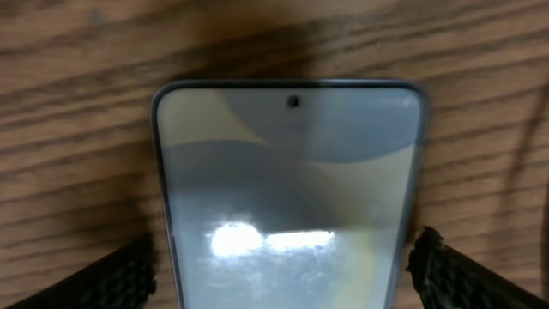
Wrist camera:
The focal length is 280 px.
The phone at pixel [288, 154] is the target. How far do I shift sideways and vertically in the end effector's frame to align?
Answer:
5 millimeters right and 34 millimeters up
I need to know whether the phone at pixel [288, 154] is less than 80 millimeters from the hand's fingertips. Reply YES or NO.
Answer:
YES
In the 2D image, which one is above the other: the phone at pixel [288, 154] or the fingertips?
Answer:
the phone at pixel [288, 154]
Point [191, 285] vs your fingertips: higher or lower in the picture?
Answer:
lower
